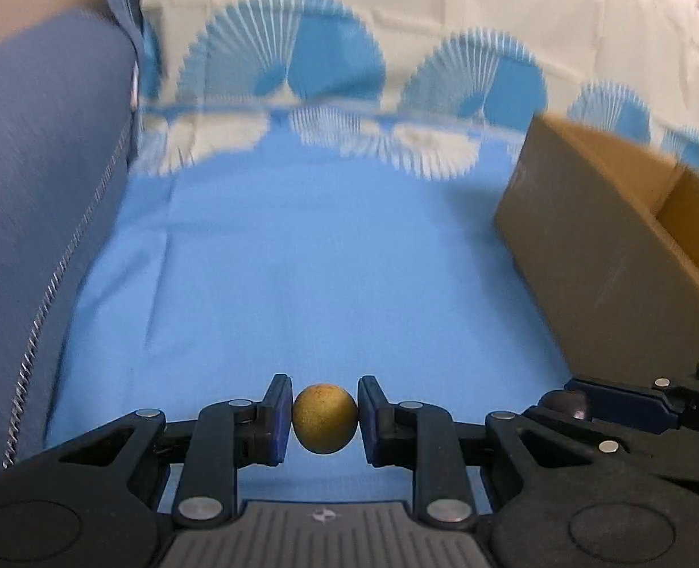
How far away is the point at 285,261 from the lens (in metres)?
0.34

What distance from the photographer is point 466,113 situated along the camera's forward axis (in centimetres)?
59.8

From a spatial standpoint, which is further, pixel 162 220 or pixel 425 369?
pixel 162 220

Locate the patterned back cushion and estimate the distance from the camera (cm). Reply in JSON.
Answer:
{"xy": [396, 46], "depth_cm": 51.3}

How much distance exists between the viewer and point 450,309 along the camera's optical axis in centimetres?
34.2

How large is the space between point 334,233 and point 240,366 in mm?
162

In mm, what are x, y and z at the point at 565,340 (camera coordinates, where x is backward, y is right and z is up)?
(-321, 182, -47)

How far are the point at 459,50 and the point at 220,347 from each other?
1.716 ft

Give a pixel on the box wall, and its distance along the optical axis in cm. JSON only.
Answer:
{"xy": [618, 249], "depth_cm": 26.7}

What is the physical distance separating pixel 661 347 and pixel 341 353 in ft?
0.73

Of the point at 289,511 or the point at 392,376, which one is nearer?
the point at 289,511

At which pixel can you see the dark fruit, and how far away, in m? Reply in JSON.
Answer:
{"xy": [563, 402], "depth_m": 0.155}

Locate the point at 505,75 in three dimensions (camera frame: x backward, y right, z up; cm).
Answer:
(-57.2, 24.8, 32.4)

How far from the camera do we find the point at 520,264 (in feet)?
1.28

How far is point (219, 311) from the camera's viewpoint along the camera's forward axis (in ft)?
0.96

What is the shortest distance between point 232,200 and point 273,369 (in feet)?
0.62

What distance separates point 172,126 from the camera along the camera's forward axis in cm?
49.3

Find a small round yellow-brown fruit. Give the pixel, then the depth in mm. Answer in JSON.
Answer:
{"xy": [325, 419], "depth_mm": 130}

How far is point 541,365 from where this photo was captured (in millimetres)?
312

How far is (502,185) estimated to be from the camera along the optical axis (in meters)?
0.51

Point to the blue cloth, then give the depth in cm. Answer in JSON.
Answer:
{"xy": [327, 266], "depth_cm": 34.8}
